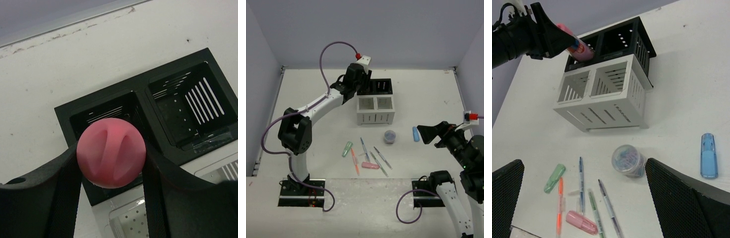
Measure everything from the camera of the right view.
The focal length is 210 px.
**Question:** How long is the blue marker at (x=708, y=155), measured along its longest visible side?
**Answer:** ~3.4 inches

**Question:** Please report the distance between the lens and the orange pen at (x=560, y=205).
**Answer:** ~20.5 inches

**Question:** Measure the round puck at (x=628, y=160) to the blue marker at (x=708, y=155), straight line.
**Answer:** ~5.7 inches

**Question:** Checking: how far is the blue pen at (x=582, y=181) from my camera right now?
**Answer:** ~20.3 inches

